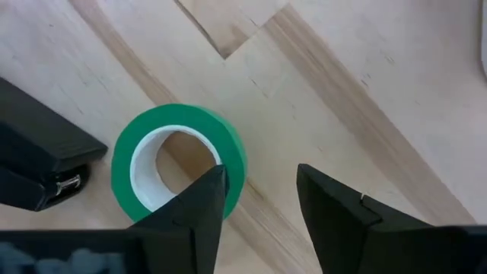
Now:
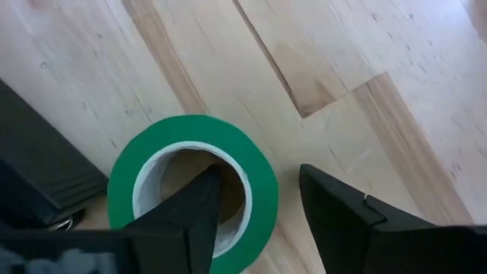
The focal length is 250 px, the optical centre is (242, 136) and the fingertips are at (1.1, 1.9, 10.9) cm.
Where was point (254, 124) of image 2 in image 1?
[187, 73]
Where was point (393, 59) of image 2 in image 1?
out of view
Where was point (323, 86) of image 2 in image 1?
[237, 28]
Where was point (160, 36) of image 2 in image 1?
[99, 17]
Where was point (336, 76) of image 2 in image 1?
[246, 17]
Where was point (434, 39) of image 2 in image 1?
out of view
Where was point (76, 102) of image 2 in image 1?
[45, 81]
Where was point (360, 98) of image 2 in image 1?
[270, 31]
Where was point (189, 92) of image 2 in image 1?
[130, 58]
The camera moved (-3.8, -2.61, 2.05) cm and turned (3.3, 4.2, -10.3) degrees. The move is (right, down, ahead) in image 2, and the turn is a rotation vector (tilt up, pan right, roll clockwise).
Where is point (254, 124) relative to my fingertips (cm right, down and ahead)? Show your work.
In image 1: (187, 73)
Lens distortion: small
Corrected for the turn = (187, 73) rotated by (-3.3, -4.2, 10.3) degrees = (179, 77)
Parallax in x = 179 - 254 = -75 px
Pixels from centre = 179 - 242 = -63 px
Depth = (focal length * move right - pixels from centre * move ahead) / parallax = (250 * (-3.8) - (-63) * 2.05) / (-75) = (-950 - (-129.15)) / (-75) = -820.85 / (-75) = 10.9 cm
Right of the camera = (x - centre x) * depth / focal length = (254 - 242) * 10.9 / 250 = 0.5 cm
Down from the camera = (y - centre y) * depth / focal length = (124 - 136) * 10.9 / 250 = -0.5 cm
Offset = (right, down, depth) - fingertips = (0.5, -0.5, 10.9) - (1.1, 1.9, 10.9) = (-0.6, -2.4, 0.0) cm
Between the fingers? no
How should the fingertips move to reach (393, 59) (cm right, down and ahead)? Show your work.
In image 1: out of view, so can't triangulate
Depth ≈ 10.7 cm
Right of the camera = (x - centre x) * depth / focal length = (393 - 242) * 10.7 / 250 = 6.5 cm
Down from the camera = (y - centre y) * depth / focal length = (59 - 136) * 10.7 / 250 = -3.3 cm
Offset = (right, down, depth) - fingertips = (6.5, -3.3, 10.7) - (1.1, 1.9, 10.9) = (5.4, -5.2, -0.2) cm
Between the fingers? no
